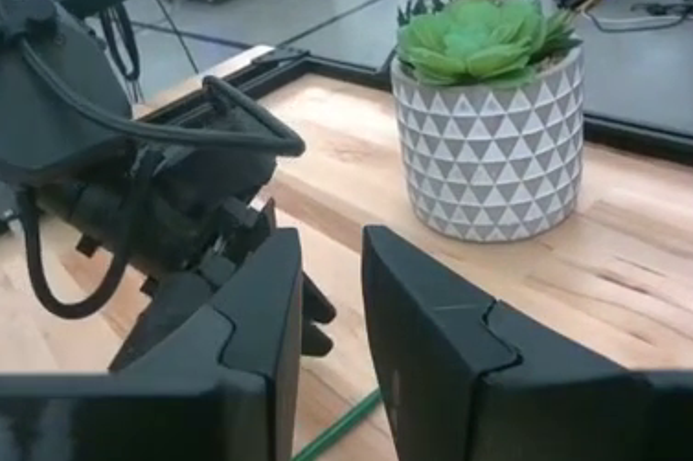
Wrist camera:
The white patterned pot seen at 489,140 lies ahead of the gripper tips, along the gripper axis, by 27 cm.
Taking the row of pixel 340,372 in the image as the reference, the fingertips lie above it.
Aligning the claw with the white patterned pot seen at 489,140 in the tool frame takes 13 cm to the right and 8 cm down.
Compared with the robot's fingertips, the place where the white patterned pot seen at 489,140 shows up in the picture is higher.
